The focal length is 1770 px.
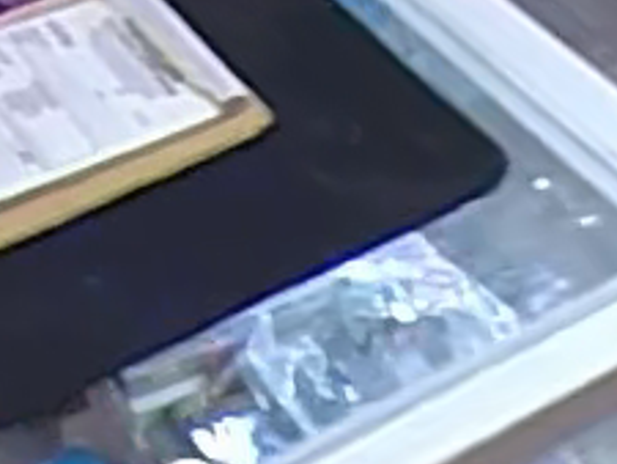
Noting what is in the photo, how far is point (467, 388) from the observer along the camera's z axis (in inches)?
22.07

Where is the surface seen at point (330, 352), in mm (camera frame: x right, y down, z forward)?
(10, 55, 815)

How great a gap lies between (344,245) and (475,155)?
2.57 inches

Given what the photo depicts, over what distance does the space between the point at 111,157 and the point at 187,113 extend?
0.037m

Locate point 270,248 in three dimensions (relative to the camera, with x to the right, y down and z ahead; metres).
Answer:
(-0.013, 0.006, 0.620)

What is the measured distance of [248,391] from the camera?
0.823 metres

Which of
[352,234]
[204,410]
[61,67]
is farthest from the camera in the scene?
[204,410]

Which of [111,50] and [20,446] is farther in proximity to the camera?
[20,446]

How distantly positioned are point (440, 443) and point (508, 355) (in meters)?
0.044

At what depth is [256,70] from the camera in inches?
28.46

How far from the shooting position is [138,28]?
2.307 feet

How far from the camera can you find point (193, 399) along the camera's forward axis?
0.828 m

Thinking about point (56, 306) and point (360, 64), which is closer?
point (56, 306)

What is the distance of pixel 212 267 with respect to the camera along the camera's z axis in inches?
24.08

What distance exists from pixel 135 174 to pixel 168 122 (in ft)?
0.085

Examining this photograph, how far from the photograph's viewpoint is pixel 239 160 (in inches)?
25.85

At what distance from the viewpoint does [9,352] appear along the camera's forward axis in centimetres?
58.2

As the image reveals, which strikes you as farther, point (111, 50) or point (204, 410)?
point (204, 410)

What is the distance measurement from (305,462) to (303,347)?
0.889ft

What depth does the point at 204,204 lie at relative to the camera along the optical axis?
2.119 feet

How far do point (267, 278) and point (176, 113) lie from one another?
0.286 feet

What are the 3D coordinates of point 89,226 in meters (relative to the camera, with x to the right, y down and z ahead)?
(-0.077, -0.002, 0.635)

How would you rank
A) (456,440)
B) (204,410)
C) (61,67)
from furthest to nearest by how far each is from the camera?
(204,410) → (61,67) → (456,440)
